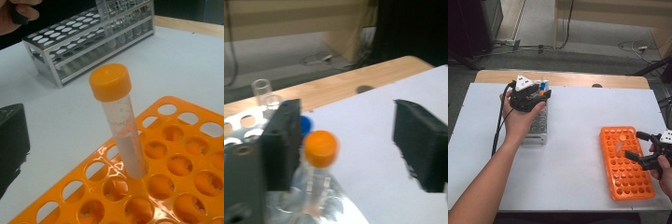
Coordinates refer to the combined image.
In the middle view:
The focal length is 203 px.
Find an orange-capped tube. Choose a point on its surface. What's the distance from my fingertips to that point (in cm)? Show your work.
Where the fingertips would meet: pixel (345, 115), depth ≈ 11.2 cm
Orange-capped tube: pixel (318, 161), depth ≈ 11.7 cm
Ahead = object depth - fingertip depth = 11.7 - 11.2 = 0.5 cm
Right of the fingertips ≈ -1.5 cm
Down from the fingertips ≈ 2.7 cm
Total distance = √(ahead² + right² + down²) = √(0.5² + (-1.5)² + 2.7²) = 3.1 cm
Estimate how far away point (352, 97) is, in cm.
37.6
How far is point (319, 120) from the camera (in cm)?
32.0
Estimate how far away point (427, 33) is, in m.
1.210
